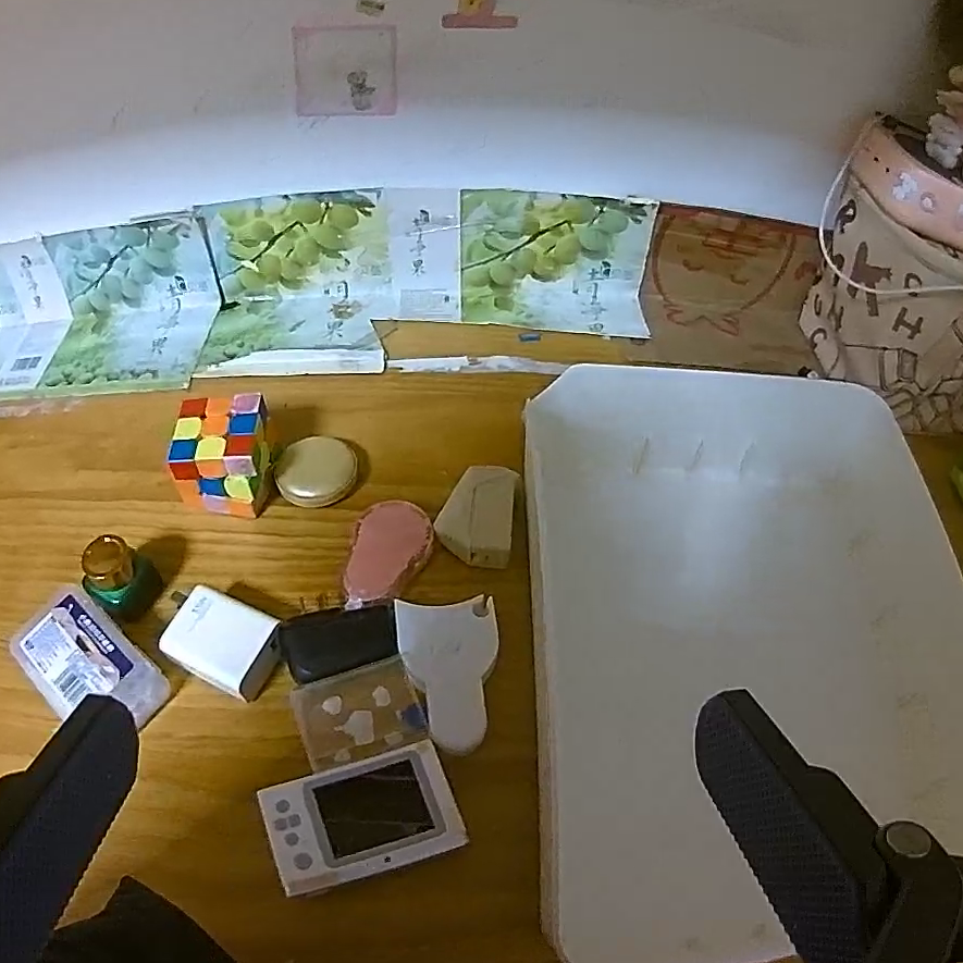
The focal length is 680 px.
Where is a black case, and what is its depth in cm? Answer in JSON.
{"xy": [343, 645], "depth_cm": 33.9}
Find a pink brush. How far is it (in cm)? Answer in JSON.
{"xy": [387, 552], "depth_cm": 37.4}
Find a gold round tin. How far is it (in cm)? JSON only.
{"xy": [313, 472], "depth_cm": 41.5}
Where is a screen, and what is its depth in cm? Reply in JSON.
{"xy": [362, 815], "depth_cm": 28.7}
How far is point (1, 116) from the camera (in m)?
0.386
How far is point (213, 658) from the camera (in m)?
0.327
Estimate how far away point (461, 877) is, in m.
0.284
